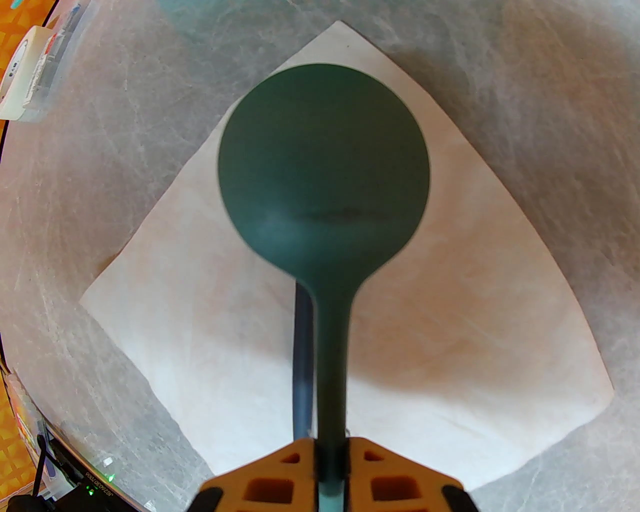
> How much farther away does the spot at (408, 79) sit than the spot at (441, 483)? In centimeters, please.
about 4.5 cm
> How much farther away does the spot at (572, 406) sit than the spot at (405, 132)? In centimeters, please.
about 3.4 cm
> How much farther away does the spot at (68, 306) sit than the spot at (349, 286)? In centimeters, please.
about 11.2 cm
> Please give distance of the spot at (572, 406) from the spot at (441, 483). In centimeters, please.
about 8.8 cm
> What depth does the camera see the spot at (121, 421) at? In centimeters, please.
about 18.6 cm
> Give an estimate of the distance between the spot at (405, 132) and the spot at (68, 306). In centimeters, please.
about 24.3 cm
